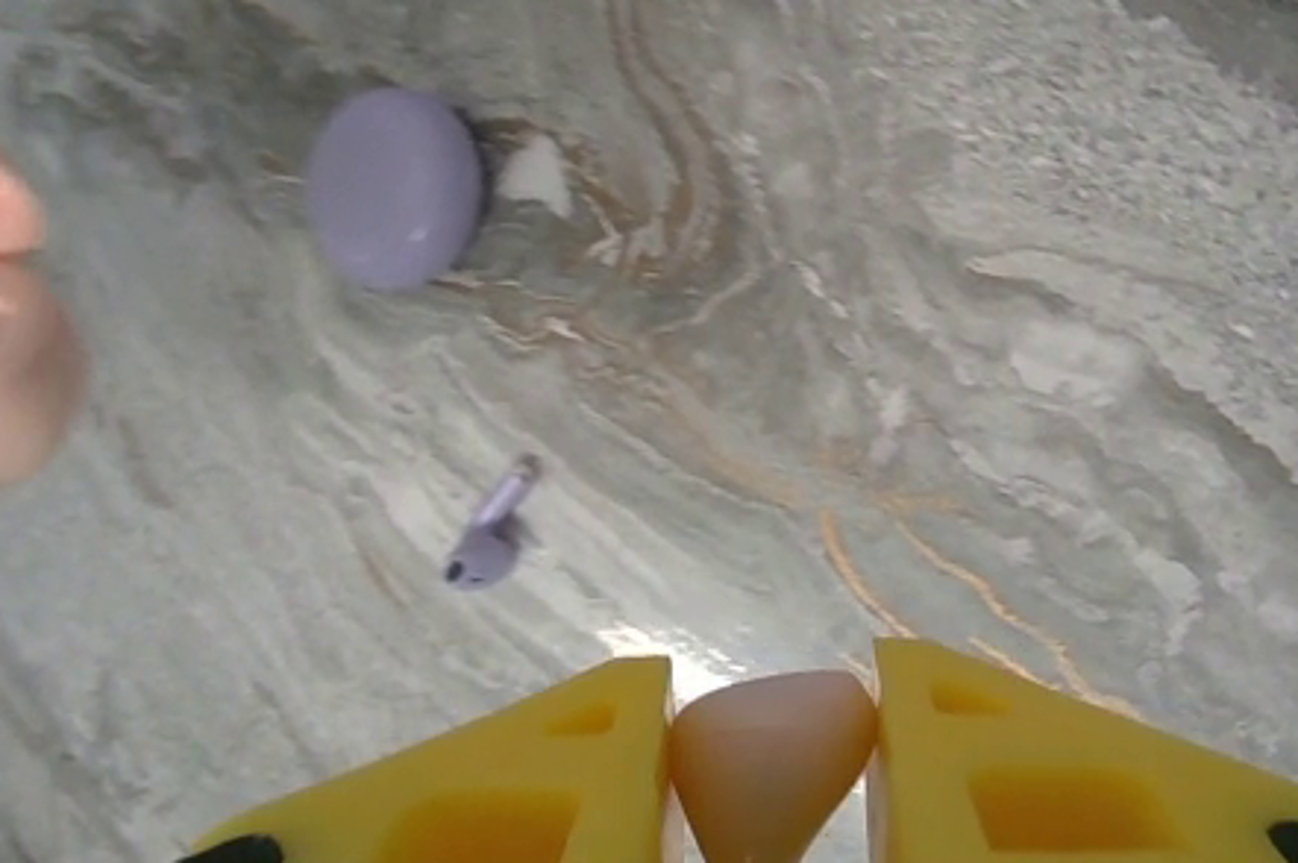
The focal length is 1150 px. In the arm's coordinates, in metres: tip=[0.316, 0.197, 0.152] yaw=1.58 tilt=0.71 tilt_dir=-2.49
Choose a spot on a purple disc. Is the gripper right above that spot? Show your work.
Purple disc: pixel (394, 186)
Going straight down, the gripper lands at: (772, 704)
Gap right in the image ≈ -0.156 m
Gap up in the image ≈ 0.071 m
Image right, in the arm's axes = (cos(yaw), sin(yaw)) = (cos(1.58), sin(1.58)) = (-0.009, 1.000)
Image up, in the arm's axes = (-sin(yaw), cos(yaw)) = (-1.000, -0.009)
Move = gap right × image right + gap up × image up = -0.156 × (-0.009, 1.000) + 0.071 × (-1.000, -0.009) = (-0.070, -0.157) m
New position = tip + move = (0.316, 0.197) + (-0.070, -0.157) = (0.246, 0.040) m
Distance to move = √((-0.070)² + (-0.157)²) = 0.172 m
Lined up (within 0.02 m)? 0.172 ≥ 0.02, so no
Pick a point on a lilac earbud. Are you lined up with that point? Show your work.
Lilac earbud: pixel (491, 529)
Going straight down, the gripper lands at: (772, 704)
Gap right in the image ≈ -0.144 m
Gap up in the image ≈ -0.010 m (as if seen from straight overhead; perspective puts the point's pixel above the landing spot)
Image right, in the arm's axes = (cos(yaw), sin(yaw)) = (cos(1.58), sin(1.58)) = (-0.009, 1.000)
Image up, in the arm's axes = (-sin(yaw), cos(yaw)) = (-1.000, -0.009)
Move = gap right × image right + gap up × image up = -0.144 × (-0.009, 1.000) + (-0.010) × (-1.000, -0.009) = (0.011, -0.144) m
New position = tip + move = (0.316, 0.197) + (0.011, -0.144) = (0.327, 0.053) m
Distance to move = √(0.011² + (-0.144)²) = 0.144 m
Lined up (within 0.02 m)? 0.144 ≥ 0.02, so no
